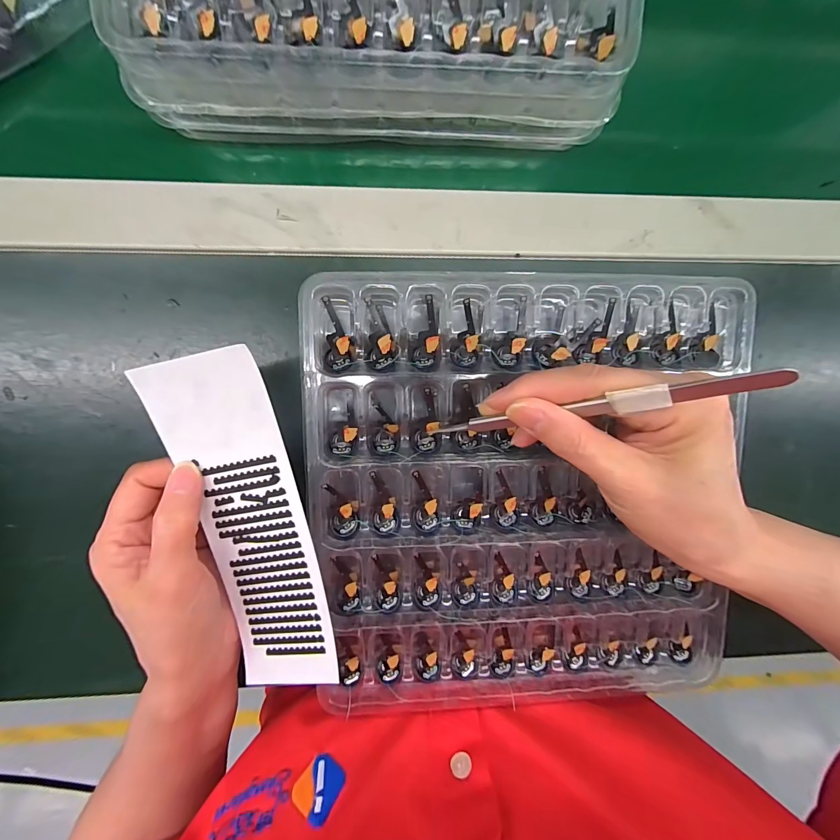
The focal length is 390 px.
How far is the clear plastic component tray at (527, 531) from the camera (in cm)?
23.7
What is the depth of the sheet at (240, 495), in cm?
21.0
